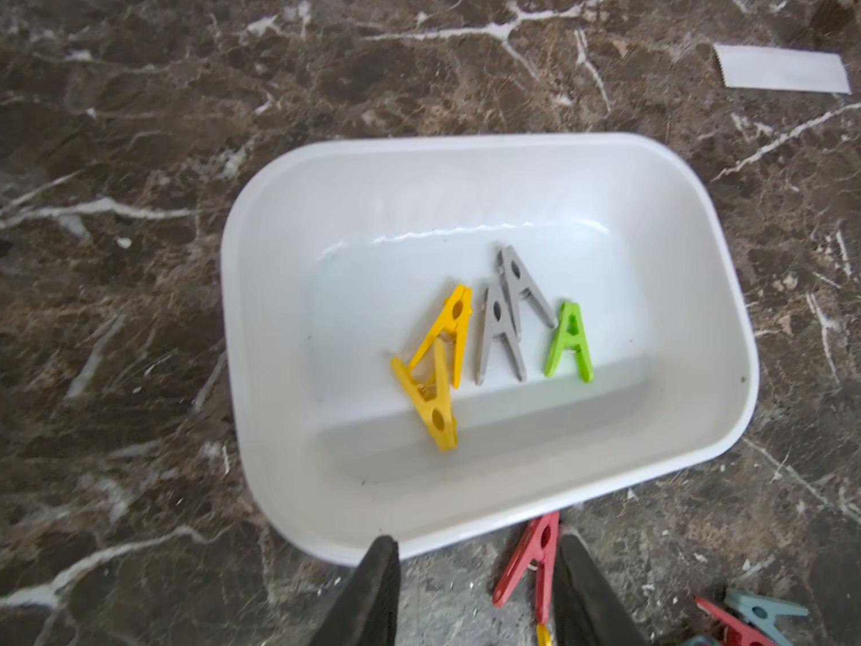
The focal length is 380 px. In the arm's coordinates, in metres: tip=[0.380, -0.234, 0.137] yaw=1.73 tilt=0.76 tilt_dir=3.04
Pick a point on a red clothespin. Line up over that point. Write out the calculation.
Red clothespin: at (530, 564)
Spot straight below the gripper: (436, 516)
Error right in the image ≈ 0.063 m
Error up in the image ≈ -0.032 m
Image right, in the arm's axes = (cos(yaw), sin(yaw)) = (cos(1.73), sin(1.73)) = (-0.159, 0.987)
Image up, in the arm's axes = (-sin(yaw), cos(yaw)) = (-0.987, -0.159)
Move = error right × image right + error up × image up = 0.063 × (-0.159, 0.987) + (-0.032) × (-0.987, -0.159) = (0.022, 0.067) m
New position = tip + move = (0.380, -0.234) + (0.022, 0.067) = (0.402, -0.167) m
Length of the move = √(0.022² + 0.067²) = 0.071 m
Lined up before the move (within 0.02 m)? 0.071 ≥ 0.02, so no
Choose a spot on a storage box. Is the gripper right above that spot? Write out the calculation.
Storage box: at (467, 141)
Spot straight below the gripper: (436, 516)
Error right in the image ≈ 0.008 m
Error up in the image ≈ 0.157 m
Image right, in the arm's axes = (cos(yaw), sin(yaw)) = (cos(1.73), sin(1.73)) = (-0.159, 0.987)
Image up, in the arm's axes = (-sin(yaw), cos(yaw)) = (-0.987, -0.159)
Move = error right × image right + error up × image up = 0.008 × (-0.159, 0.987) + 0.157 × (-0.987, -0.159) = (-0.156, -0.017) m
New position = tip + move = (0.380, -0.234) + (-0.156, -0.017) = (0.224, -0.251) m
Length of the move = √((-0.156)² + (-0.017)²) = 0.157 m
Lined up (within 0.02 m)? 0.157 ≥ 0.02, so no
